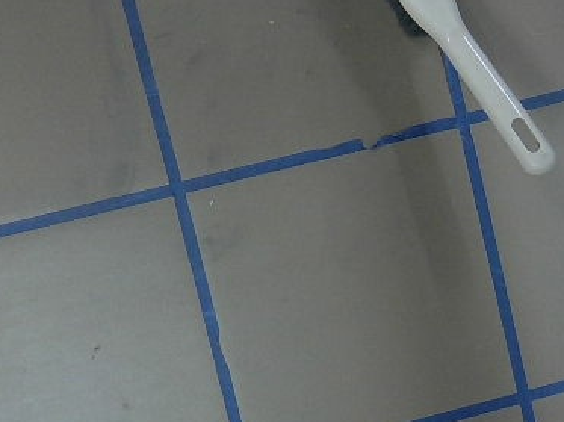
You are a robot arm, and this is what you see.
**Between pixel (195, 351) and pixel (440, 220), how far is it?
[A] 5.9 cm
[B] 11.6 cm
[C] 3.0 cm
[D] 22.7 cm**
D

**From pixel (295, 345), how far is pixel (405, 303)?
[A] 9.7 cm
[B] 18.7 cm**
A

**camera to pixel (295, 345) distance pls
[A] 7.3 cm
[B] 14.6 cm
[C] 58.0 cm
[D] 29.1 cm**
C

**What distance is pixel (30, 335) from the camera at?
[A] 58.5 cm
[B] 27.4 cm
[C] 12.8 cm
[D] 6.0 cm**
A

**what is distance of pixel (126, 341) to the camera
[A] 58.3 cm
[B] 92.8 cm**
A

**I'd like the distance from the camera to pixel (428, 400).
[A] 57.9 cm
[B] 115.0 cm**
A

